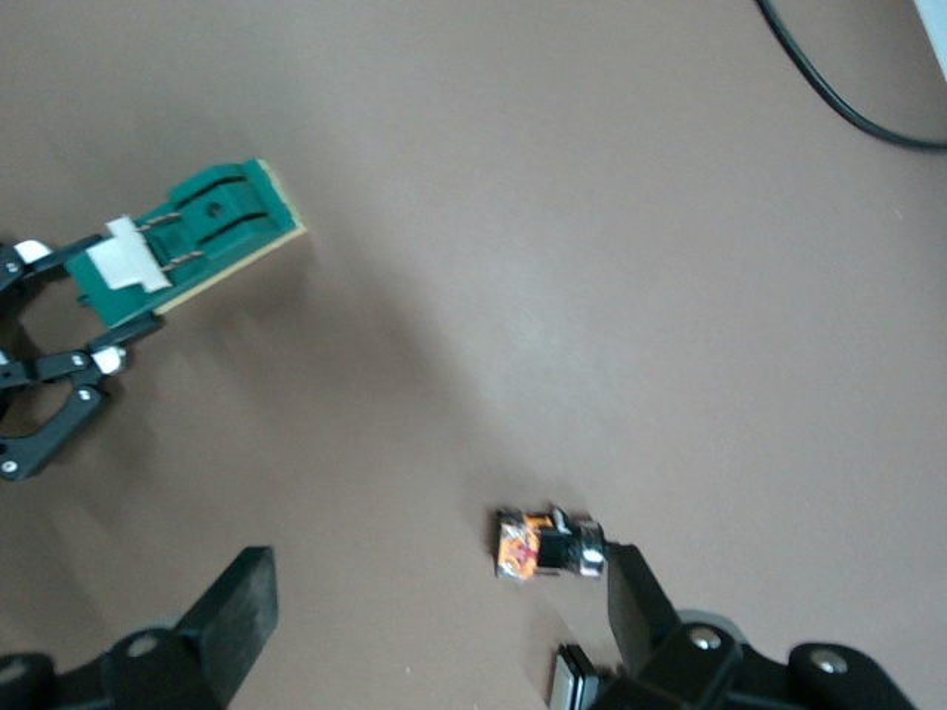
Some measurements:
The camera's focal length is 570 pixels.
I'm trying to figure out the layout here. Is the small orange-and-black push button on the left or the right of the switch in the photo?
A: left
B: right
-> B
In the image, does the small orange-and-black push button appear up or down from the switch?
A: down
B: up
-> A
